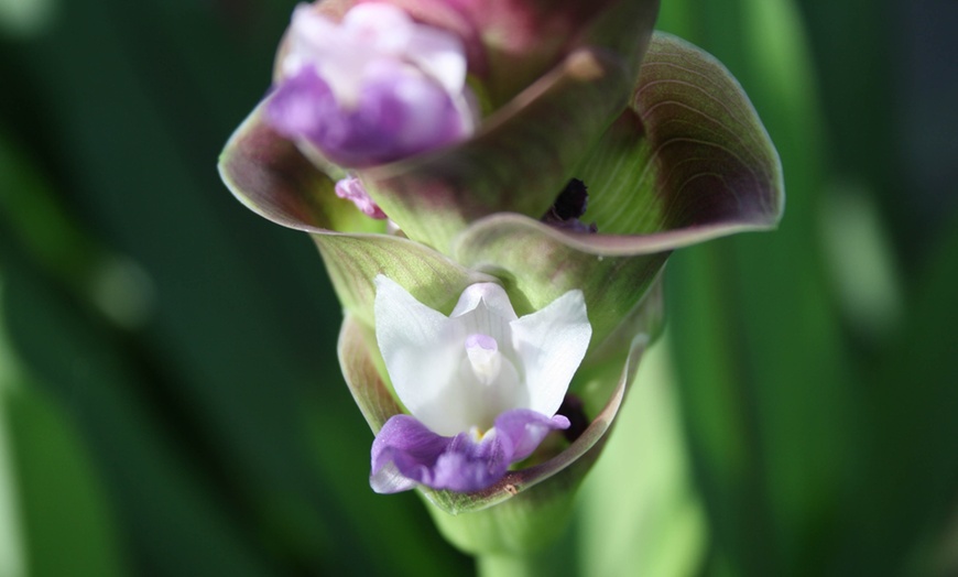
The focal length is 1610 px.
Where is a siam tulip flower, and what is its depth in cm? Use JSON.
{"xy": [471, 383], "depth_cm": 16.9}
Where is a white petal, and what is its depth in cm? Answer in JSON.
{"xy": [420, 356], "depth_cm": 16.7}
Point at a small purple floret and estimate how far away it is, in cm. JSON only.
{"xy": [370, 119], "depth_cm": 14.3}
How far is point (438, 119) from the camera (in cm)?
14.5
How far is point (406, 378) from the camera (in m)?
0.167
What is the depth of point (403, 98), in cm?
14.3
